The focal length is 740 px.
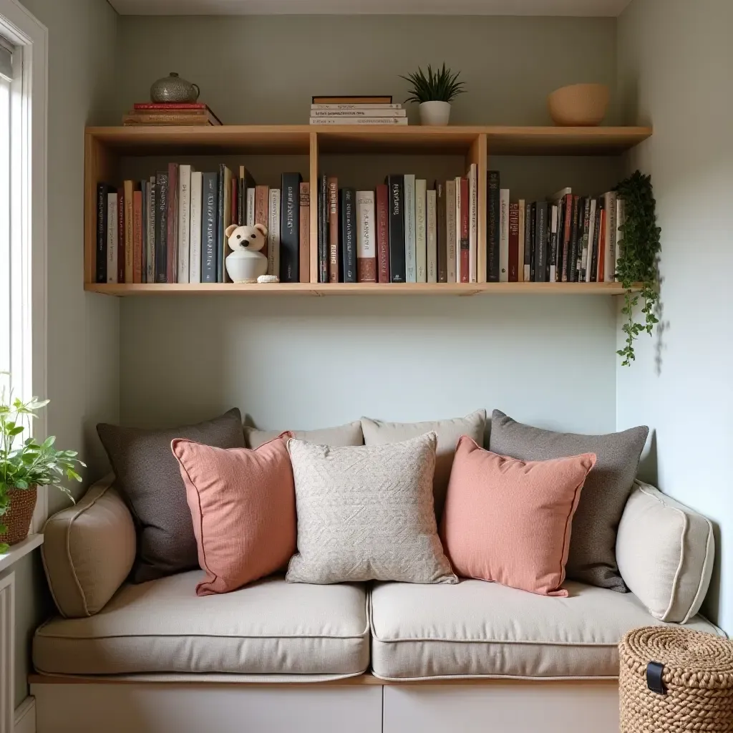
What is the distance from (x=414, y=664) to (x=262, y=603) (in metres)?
0.46

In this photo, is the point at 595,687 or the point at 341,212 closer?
the point at 595,687

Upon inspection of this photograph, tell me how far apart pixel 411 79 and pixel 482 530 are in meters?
1.67

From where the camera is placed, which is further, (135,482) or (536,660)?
(135,482)

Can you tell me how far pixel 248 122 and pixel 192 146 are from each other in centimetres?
25

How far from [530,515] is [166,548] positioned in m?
1.14

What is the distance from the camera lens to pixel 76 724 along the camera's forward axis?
2.04 m

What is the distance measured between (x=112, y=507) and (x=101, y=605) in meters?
0.32

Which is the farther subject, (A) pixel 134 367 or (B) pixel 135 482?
(A) pixel 134 367

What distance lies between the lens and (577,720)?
6.66ft

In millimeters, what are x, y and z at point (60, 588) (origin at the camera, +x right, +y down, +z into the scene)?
(-848, 616, 2045)

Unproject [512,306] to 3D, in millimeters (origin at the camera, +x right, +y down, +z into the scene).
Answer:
(559, -228, 2820)

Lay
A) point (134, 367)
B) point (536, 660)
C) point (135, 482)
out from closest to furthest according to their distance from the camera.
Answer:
1. point (536, 660)
2. point (135, 482)
3. point (134, 367)

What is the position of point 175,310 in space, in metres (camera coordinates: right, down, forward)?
(-0.73, -0.21, 2.80)

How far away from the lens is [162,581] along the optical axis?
231 centimetres

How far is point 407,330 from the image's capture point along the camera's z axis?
2.82m

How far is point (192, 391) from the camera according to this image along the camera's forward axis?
2.82 m

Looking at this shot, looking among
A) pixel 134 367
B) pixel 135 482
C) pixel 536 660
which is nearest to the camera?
pixel 536 660

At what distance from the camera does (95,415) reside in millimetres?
2562

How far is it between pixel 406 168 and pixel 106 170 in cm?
109

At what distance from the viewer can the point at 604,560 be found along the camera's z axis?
2291 mm

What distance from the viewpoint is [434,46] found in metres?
2.78

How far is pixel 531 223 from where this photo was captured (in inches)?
102
